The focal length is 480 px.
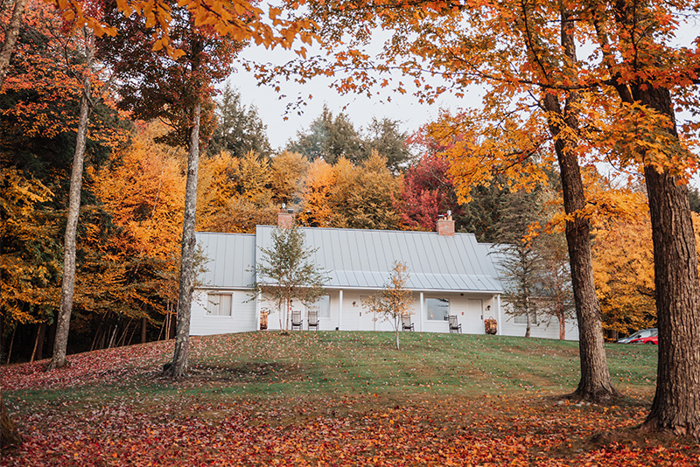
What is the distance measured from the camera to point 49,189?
1441 cm

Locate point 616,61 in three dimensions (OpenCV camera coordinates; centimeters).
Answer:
(324, -209, 590)

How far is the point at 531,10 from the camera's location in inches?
252

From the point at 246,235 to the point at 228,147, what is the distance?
18.0 meters

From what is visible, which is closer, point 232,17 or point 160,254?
point 232,17

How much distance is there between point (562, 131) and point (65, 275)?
13.6m

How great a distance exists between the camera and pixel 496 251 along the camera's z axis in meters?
24.1

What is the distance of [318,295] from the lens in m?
19.8

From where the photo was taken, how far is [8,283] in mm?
13977

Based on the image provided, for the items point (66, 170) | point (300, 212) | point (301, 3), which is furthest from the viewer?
point (300, 212)

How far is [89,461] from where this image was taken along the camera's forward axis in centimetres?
508

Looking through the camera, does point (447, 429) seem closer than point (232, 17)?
No

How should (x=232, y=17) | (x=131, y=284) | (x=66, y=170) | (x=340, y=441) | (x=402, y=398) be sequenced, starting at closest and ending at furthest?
(x=232, y=17), (x=340, y=441), (x=402, y=398), (x=66, y=170), (x=131, y=284)

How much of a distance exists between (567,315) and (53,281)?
66.6 feet

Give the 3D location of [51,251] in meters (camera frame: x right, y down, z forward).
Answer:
(-9.40, 0.56, 15.26)

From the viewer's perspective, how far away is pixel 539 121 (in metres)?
8.84

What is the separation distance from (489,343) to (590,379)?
35.3 ft

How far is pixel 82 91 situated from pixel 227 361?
912 cm

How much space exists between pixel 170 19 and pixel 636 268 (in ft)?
71.2

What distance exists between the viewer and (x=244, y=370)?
42.6 feet

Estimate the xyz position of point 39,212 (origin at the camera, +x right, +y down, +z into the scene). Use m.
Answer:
(-9.33, -0.62, 14.59)

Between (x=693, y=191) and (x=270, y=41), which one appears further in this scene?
(x=693, y=191)

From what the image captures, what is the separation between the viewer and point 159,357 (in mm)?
15312
